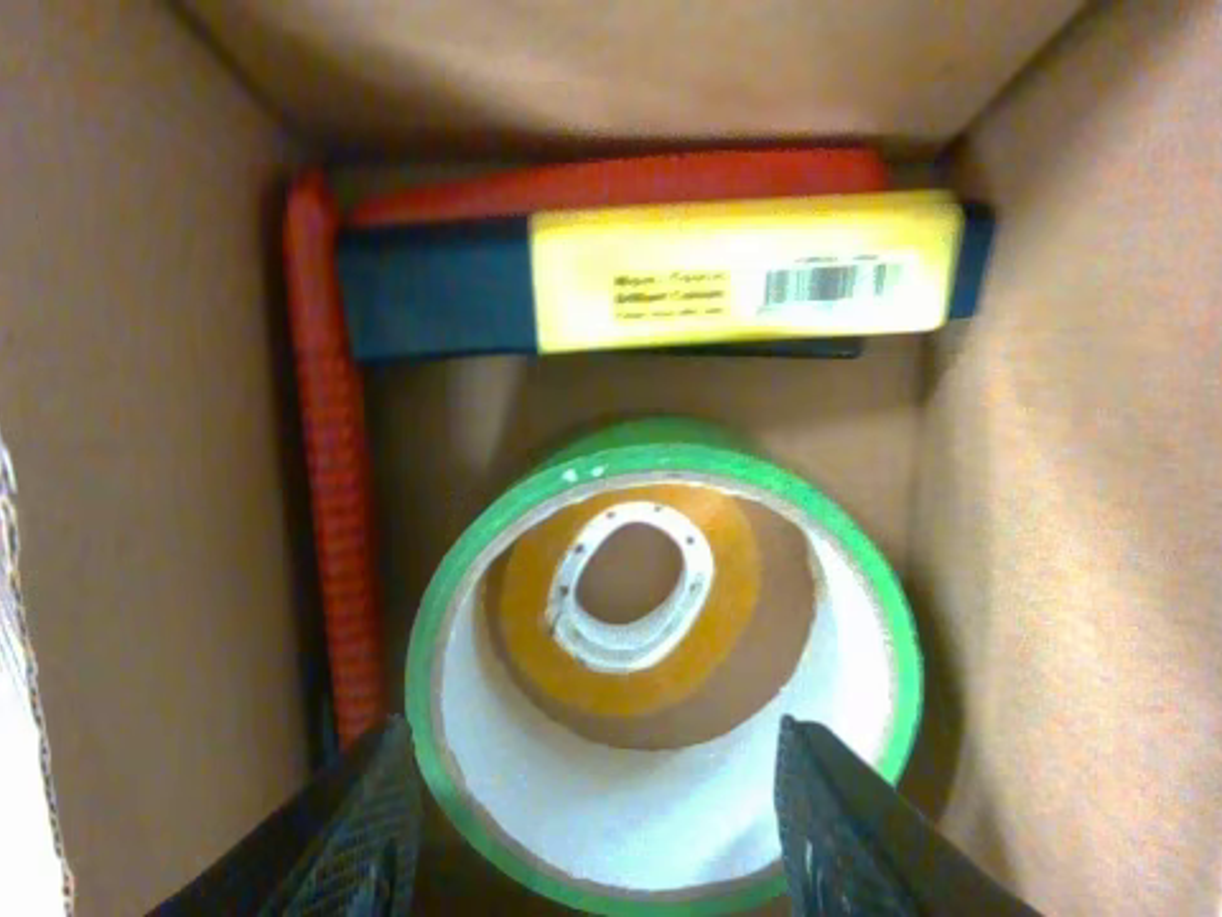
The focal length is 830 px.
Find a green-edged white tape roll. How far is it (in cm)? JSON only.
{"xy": [635, 829], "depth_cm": 17.1}
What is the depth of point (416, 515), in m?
0.188
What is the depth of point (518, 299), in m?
0.144
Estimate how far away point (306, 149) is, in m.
0.155
